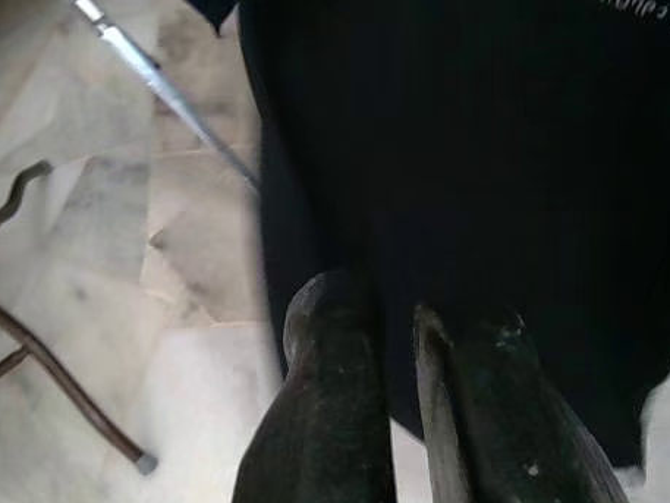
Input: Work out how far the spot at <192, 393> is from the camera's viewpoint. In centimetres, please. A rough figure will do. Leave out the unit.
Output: 84
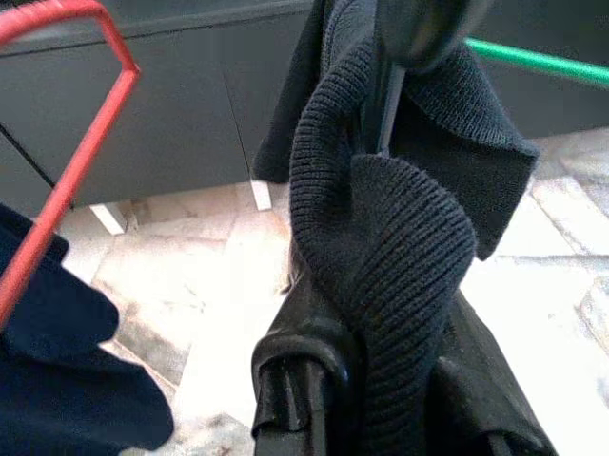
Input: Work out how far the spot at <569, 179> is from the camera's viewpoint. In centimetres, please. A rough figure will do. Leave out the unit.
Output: 106
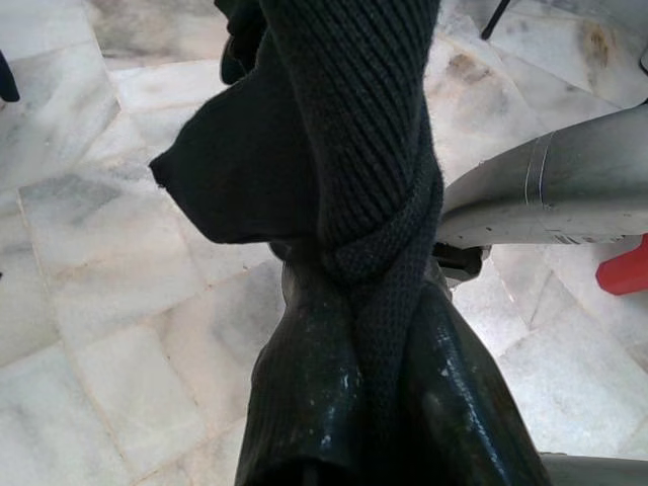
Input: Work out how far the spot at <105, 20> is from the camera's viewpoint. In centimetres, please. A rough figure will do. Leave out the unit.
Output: 98
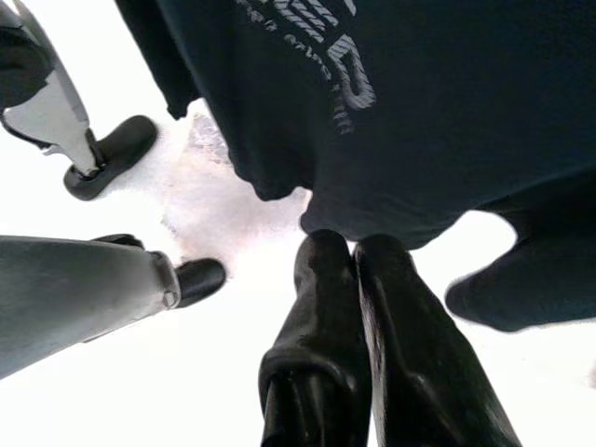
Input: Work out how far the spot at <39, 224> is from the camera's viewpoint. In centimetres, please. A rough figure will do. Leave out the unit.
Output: 64
